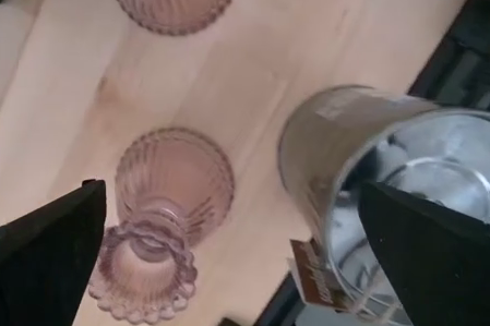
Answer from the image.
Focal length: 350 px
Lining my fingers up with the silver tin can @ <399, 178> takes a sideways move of 55 millimeters right.
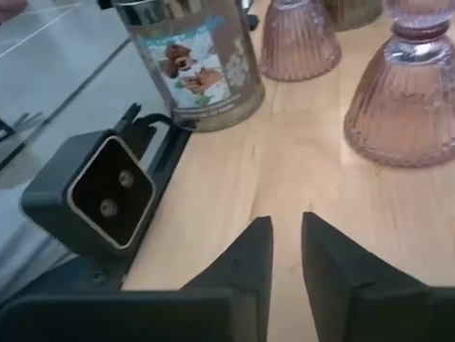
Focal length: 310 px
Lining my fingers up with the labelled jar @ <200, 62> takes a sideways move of 46 millimeters left.
